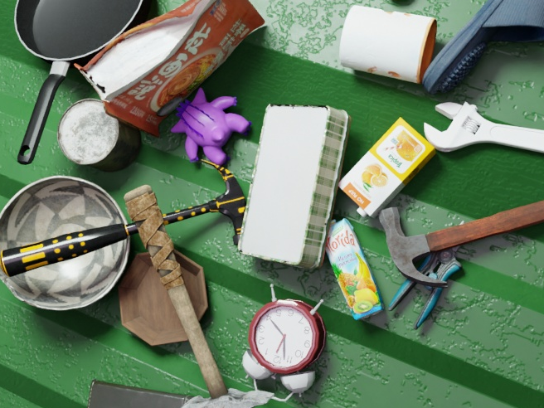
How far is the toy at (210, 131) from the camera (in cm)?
102.1
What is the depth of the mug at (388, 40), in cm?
96.3
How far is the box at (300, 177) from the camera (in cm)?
96.9
